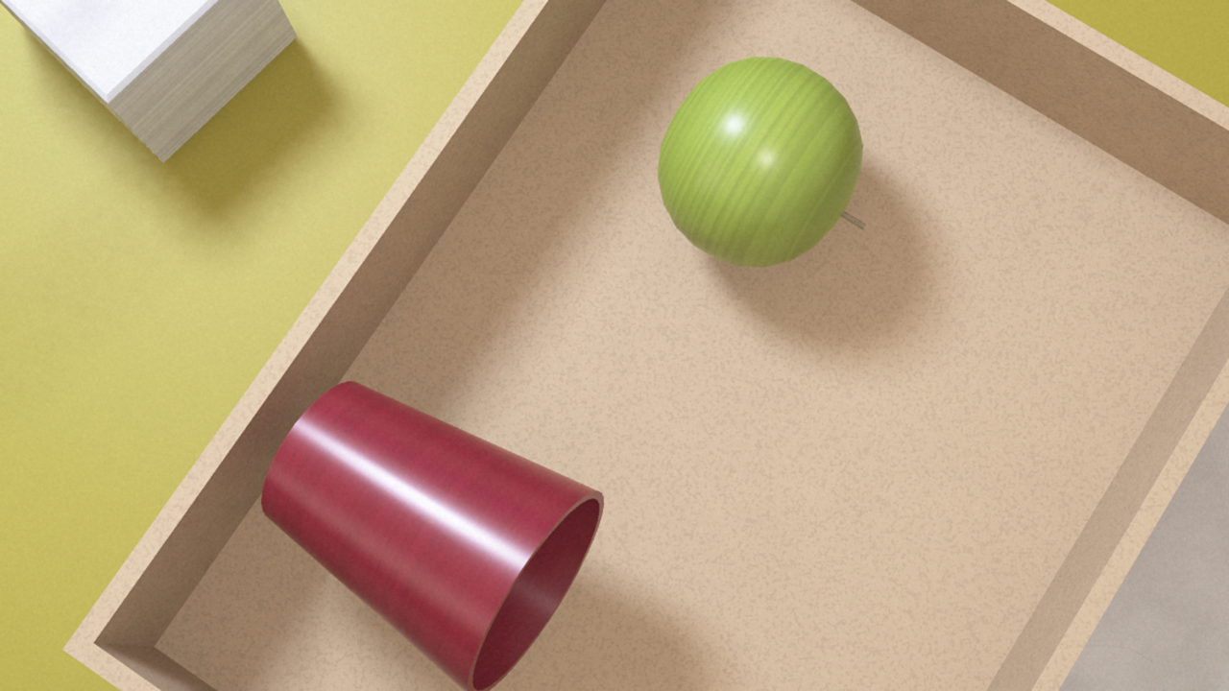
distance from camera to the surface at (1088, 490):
0.641 m
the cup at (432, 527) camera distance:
0.540 m
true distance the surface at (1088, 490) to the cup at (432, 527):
0.272 m
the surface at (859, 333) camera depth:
0.656 m
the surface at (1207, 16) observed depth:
0.686 m
